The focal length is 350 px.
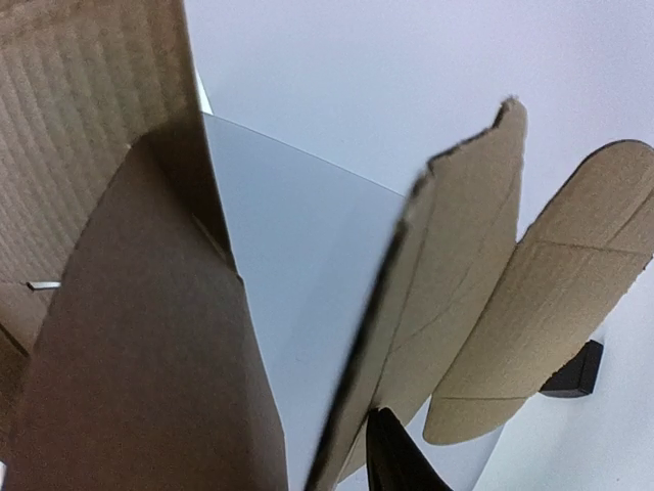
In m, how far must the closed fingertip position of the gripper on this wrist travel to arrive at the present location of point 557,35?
0.429

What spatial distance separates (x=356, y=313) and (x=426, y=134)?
35.9 cm

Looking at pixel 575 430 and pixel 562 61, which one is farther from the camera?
pixel 575 430

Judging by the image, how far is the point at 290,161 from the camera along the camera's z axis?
79.0cm

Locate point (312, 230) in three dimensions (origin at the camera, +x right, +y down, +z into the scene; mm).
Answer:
(-16, -33, 734)

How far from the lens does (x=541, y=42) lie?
29.8cm

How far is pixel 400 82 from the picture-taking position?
0.477 m

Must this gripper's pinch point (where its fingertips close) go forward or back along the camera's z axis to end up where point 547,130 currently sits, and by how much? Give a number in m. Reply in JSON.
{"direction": "forward", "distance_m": 0.307}

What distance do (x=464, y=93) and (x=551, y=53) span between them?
0.479 feet

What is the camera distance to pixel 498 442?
1.856ft

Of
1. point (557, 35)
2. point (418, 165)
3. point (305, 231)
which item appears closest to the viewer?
point (557, 35)

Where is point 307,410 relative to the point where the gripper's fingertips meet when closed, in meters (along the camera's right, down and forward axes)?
(-0.023, 0.257, 0.520)

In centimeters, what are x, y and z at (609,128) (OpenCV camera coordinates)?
(37.5, -15.3, 33.0)

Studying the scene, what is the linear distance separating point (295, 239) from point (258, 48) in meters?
0.384

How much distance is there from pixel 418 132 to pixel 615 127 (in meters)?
0.321

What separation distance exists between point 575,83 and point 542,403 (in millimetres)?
521

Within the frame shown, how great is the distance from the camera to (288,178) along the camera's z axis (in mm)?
773

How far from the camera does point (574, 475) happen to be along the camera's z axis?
0.323m

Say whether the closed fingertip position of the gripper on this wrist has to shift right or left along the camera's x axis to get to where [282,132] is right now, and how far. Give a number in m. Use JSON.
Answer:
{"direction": "left", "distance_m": 0.084}

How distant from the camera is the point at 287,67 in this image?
0.560 metres

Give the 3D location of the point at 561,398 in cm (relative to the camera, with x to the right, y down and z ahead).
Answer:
(40.5, 25.4, 45.4)

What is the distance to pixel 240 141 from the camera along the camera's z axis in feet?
2.639

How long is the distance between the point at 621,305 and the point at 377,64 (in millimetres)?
534

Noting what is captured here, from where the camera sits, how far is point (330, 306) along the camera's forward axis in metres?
0.681

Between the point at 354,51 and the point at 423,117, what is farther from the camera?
the point at 423,117

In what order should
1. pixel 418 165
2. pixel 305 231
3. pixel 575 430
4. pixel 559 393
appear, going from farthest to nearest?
1. pixel 305 231
2. pixel 418 165
3. pixel 559 393
4. pixel 575 430
